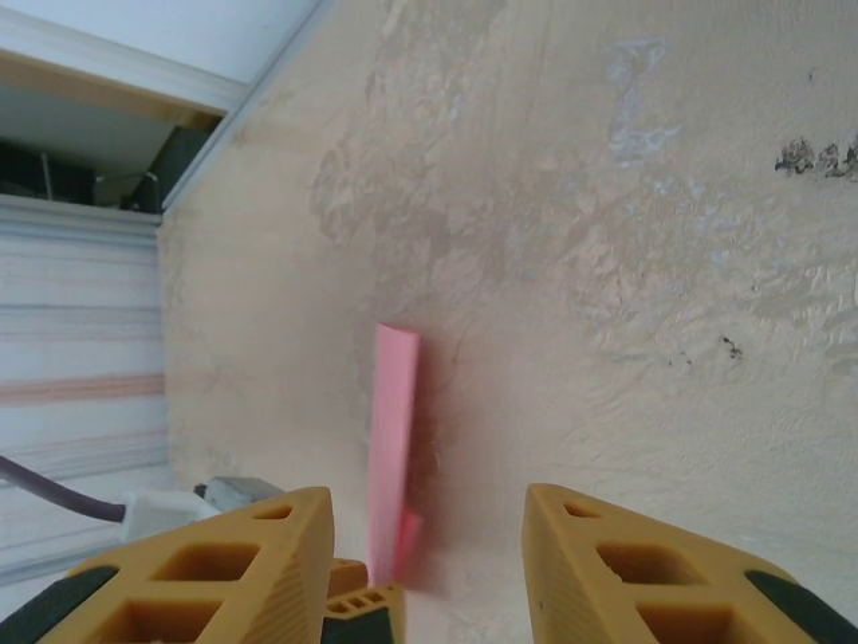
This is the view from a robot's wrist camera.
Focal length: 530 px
**Project the fingertip-to-pink paper located at (394, 526) vector onto the approach axis: how long is it?**
175 mm

**In this picture, the pink paper located at (394, 526) is left of the gripper or right?**
Left

**Estimate the vertical offset, in the gripper's own frame, from the end-effector axis to the pink paper located at (394, 526).**
Down: 200 mm

